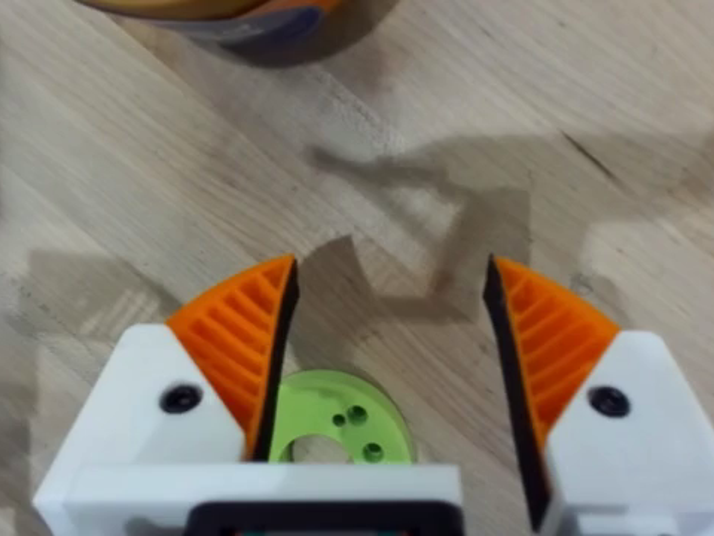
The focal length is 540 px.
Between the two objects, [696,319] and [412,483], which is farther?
[696,319]

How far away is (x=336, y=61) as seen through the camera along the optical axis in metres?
0.250

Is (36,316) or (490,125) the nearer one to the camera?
(490,125)

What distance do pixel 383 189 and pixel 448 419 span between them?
116 millimetres

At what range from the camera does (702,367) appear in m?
0.244

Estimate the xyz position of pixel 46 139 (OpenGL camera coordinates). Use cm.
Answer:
(-15.4, 6.4, -27.7)

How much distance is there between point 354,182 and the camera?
0.256m

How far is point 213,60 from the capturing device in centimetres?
25.9

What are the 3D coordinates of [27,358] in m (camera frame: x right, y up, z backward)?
(-0.174, -0.048, -0.297)

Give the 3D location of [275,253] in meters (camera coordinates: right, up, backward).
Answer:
(-0.039, 0.007, -0.268)

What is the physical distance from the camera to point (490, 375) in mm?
260

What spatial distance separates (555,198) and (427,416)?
12.1cm

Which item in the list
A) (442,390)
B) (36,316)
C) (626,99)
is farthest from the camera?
(36,316)

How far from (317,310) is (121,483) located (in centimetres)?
15.9

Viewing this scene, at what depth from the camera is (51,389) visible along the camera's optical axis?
0.978 ft

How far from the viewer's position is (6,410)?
0.304 metres

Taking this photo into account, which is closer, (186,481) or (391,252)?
(186,481)

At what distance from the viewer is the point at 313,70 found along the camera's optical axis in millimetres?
252

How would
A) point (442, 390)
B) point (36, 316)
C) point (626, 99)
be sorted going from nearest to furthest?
point (626, 99), point (442, 390), point (36, 316)

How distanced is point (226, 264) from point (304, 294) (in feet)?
0.135

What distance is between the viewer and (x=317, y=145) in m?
0.257

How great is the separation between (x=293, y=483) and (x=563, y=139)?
19.4cm

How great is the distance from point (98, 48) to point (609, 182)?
248mm
